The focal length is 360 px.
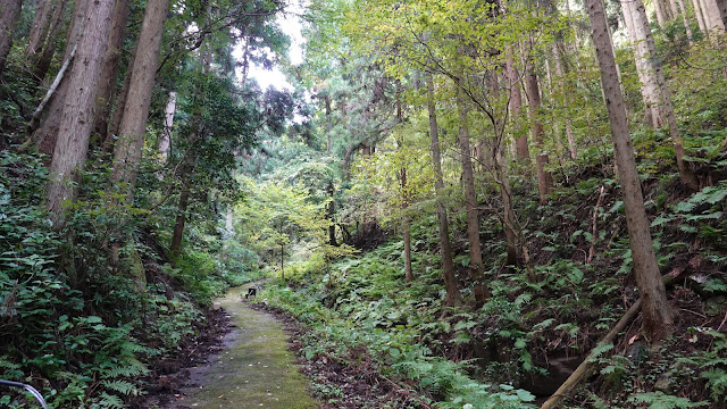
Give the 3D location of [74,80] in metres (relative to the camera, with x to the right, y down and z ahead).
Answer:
(-3.99, -1.72, 5.03)

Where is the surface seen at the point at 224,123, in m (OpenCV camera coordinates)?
(-3.61, -2.11, 9.46)

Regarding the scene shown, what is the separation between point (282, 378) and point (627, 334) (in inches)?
196

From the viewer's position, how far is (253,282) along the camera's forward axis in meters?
24.4

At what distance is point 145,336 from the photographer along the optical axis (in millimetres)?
5152

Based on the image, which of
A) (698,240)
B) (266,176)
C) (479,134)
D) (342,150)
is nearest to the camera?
(698,240)

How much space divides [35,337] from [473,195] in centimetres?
764

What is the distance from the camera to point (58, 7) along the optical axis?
30.4 feet

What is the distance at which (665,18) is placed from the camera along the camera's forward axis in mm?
15586

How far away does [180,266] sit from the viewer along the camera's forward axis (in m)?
9.29

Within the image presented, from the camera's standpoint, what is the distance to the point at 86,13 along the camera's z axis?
5332 mm

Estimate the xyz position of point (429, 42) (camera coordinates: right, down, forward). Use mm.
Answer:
(1293, -3150, 7090)

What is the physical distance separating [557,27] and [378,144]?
7.88 metres

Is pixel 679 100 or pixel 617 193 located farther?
pixel 679 100

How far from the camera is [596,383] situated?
5012mm

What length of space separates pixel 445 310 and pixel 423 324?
2.43 feet

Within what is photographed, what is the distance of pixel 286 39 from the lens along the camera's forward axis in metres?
11.5

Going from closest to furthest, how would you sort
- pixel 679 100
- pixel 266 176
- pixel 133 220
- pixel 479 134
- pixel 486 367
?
pixel 133 220
pixel 486 367
pixel 479 134
pixel 679 100
pixel 266 176

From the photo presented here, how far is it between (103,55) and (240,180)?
16.7 m

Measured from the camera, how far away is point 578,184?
8797 millimetres

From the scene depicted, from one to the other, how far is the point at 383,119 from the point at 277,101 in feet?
12.9

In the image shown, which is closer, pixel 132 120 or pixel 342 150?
pixel 132 120

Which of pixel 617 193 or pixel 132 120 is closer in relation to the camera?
pixel 132 120
